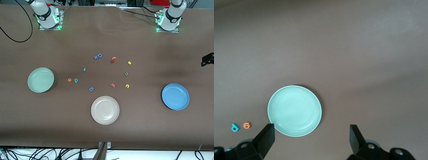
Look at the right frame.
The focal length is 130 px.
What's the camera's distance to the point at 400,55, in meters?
The range from the camera to the point at 400,55 is 0.463m.
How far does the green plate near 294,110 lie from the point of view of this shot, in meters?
From the lens, the green plate near 294,110 is about 0.495m away.
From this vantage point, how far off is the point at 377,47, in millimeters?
The point at 377,47 sits 460mm from the camera.
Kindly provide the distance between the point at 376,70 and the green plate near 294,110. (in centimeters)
The segment joining the point at 376,70 and the green plate near 294,110 has a length of 34.3cm.
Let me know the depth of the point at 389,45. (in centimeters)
The point at 389,45 sits 45.8cm from the camera.
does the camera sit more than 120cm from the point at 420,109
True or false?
false
